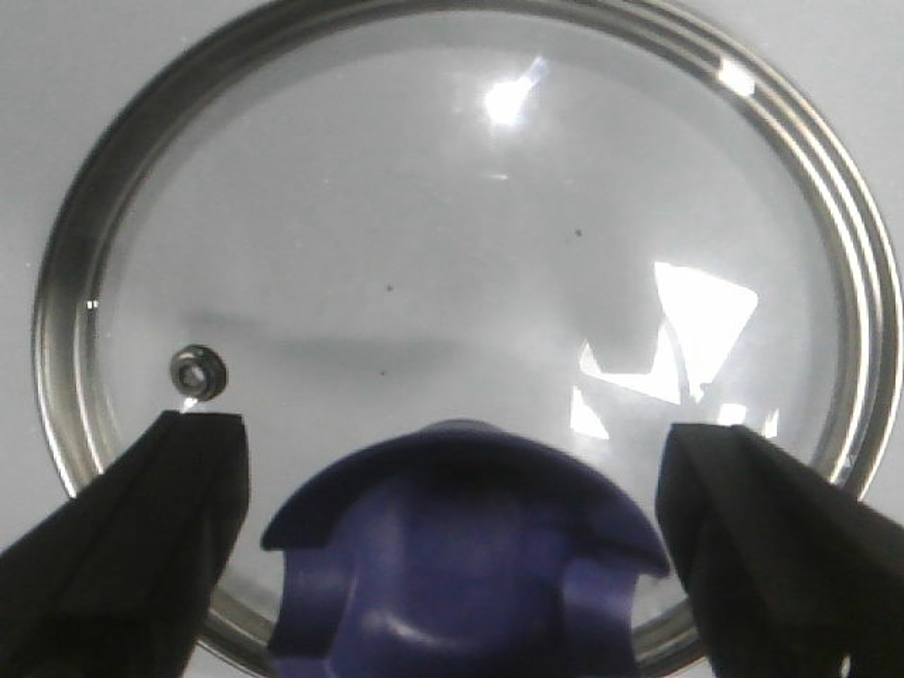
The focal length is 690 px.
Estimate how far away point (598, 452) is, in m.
0.16
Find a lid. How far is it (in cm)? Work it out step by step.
Pixel: (567, 225)
Edges: (42, 407), (847, 161)
Size in pixels = sqrt((847 - 42)**2 + (407 - 161)**2) = 842 px
True size ~ 16.8 cm
Depth = focal length * true size / size in pixels = 690 * 16.8 / 842 = 13.8 cm
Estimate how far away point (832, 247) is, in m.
0.14
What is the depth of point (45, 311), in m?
0.14
